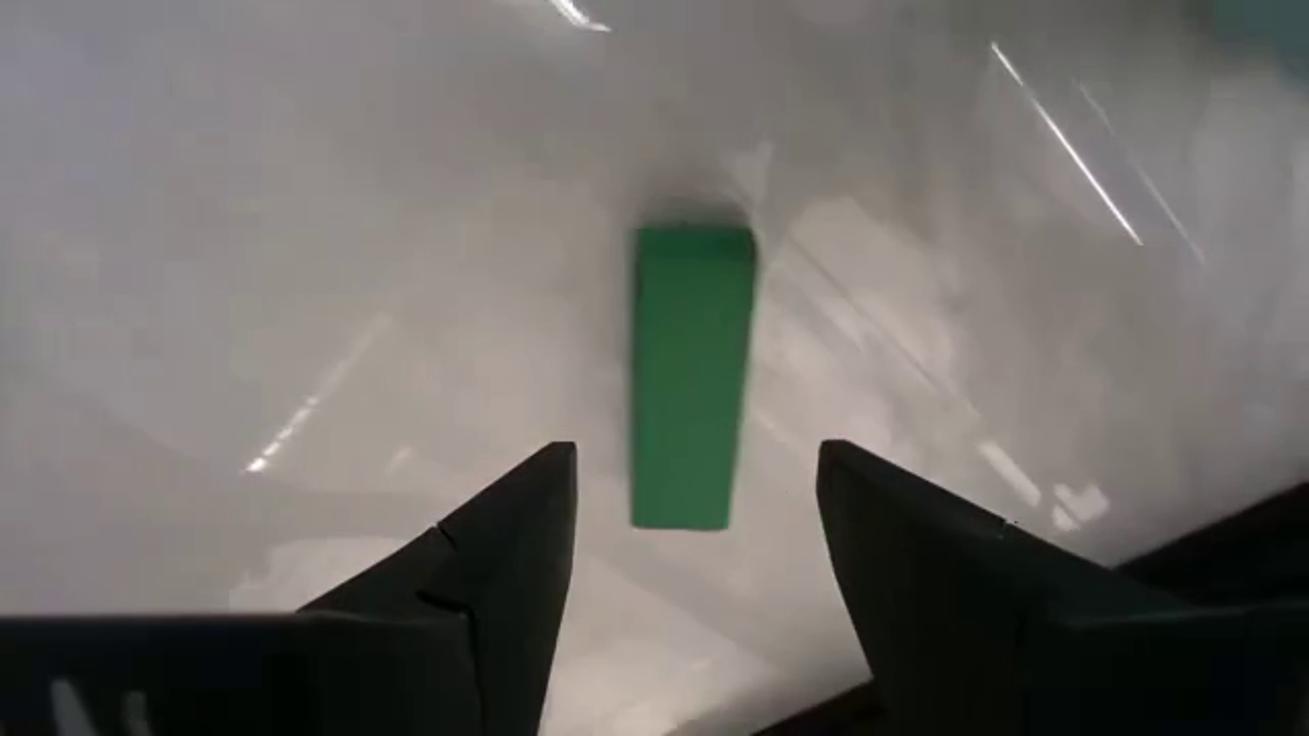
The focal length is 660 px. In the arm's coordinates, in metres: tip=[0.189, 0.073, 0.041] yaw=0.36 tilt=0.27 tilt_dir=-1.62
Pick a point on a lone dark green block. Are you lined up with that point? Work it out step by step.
Lone dark green block: at (692, 381)
Spot straight below the gripper: (720, 348)
Gap right in the picture ≈ -0.006 m
Gap up in the picture ≈ -0.008 m
Picture right, in the arm's axes = (cos(yaw), sin(yaw)) = (cos(0.36), sin(0.36)) = (0.936, 0.352)
Picture up, in the arm's axes = (-sin(yaw), cos(yaw)) = (-0.352, 0.936)
Move = gap right × picture right + gap up × picture up = -0.006 × (0.936, 0.352) + (-0.008) × (-0.352, 0.936) = (-0.003, -0.010) m
New position = tip + move = (0.189, 0.073) + (-0.003, -0.010) = (0.186, 0.063) m
Distance to move = √((-0.003)² + (-0.010)²) = 0.010 m
Lined up (within 0.02 m)? 0.010 < 0.02, so yes
